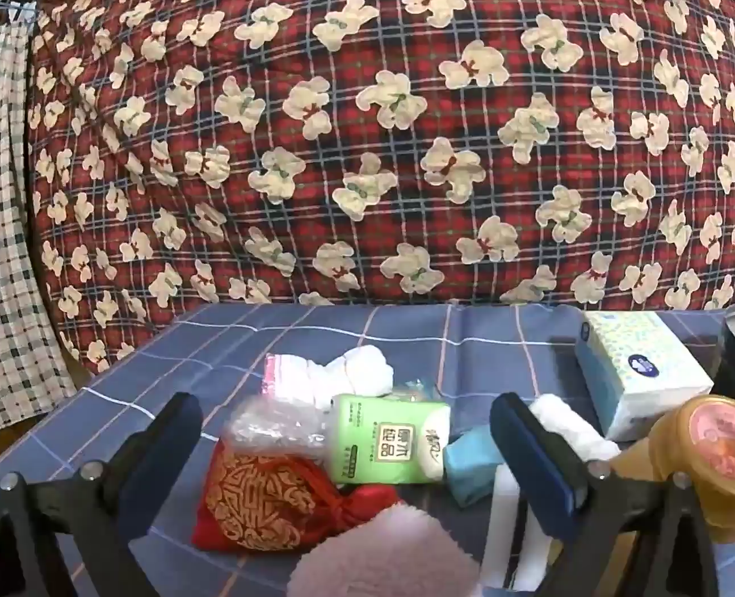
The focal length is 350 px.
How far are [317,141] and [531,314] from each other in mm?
326

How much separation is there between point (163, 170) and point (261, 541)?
0.48m

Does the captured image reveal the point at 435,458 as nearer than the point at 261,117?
Yes

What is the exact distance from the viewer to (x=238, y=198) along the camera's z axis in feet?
1.35

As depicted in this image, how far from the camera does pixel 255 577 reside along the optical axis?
129 mm

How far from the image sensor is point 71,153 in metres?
0.46

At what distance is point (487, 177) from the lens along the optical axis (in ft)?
1.16

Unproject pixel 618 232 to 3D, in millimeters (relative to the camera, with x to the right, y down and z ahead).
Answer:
(320, -82, 350)

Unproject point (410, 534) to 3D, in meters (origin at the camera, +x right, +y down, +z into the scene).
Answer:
(0.018, 0.093, 0.113)

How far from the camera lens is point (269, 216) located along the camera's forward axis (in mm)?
416

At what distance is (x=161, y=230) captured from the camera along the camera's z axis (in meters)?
0.49

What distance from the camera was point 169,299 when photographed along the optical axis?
0.54 m

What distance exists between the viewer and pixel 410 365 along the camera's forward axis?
12.53 inches

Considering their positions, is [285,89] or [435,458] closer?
[435,458]

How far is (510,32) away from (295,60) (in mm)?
249

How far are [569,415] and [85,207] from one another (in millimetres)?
778

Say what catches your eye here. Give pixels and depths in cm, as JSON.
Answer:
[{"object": "table", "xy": [219, 340], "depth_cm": 38.3}]
